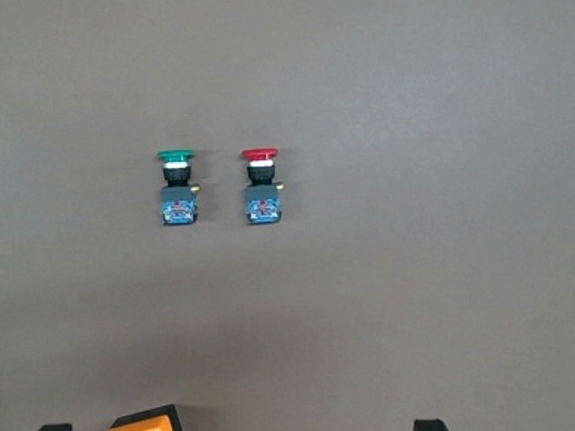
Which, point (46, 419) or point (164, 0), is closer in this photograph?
point (164, 0)

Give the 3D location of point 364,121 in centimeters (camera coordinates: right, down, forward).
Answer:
(8.3, -10.1, 62.0)

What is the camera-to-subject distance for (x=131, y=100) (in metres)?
0.628

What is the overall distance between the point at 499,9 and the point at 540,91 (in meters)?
0.096

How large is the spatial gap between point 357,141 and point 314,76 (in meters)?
0.084

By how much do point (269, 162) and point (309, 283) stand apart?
14.1 centimetres

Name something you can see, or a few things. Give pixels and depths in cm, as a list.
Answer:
- red button [262, 192]: 60.0 cm

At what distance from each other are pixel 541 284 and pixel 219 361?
36.6 centimetres

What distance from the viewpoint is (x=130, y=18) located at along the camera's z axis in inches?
24.44

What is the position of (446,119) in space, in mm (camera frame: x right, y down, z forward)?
(170, -102, 616)

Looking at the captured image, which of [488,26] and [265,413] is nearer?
[488,26]

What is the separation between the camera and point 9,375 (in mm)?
657

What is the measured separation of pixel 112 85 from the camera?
0.627m

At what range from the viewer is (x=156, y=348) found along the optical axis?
25.50 inches

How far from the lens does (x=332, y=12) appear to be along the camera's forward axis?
612 mm

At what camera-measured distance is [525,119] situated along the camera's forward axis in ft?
2.012

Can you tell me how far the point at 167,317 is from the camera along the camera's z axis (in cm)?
64.4
